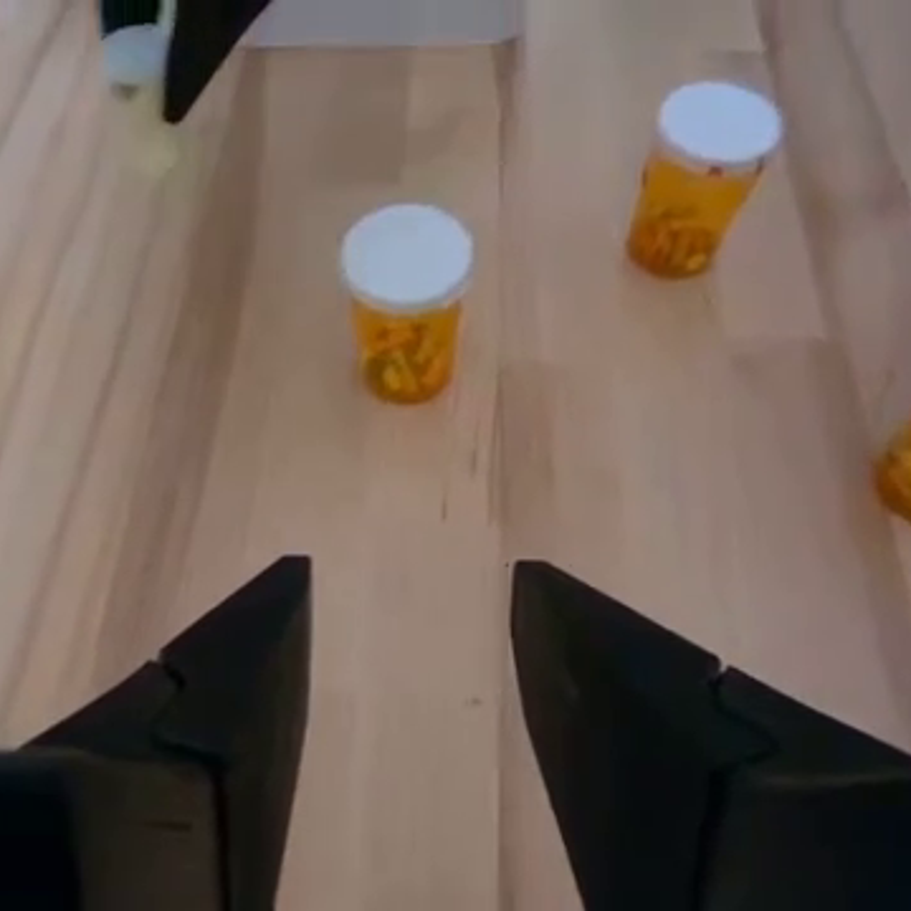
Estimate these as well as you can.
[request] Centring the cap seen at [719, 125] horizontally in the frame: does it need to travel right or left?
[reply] left
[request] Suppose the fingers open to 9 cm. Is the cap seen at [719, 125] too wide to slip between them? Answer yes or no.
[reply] no
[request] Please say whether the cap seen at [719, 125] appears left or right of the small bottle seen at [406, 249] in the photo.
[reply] right
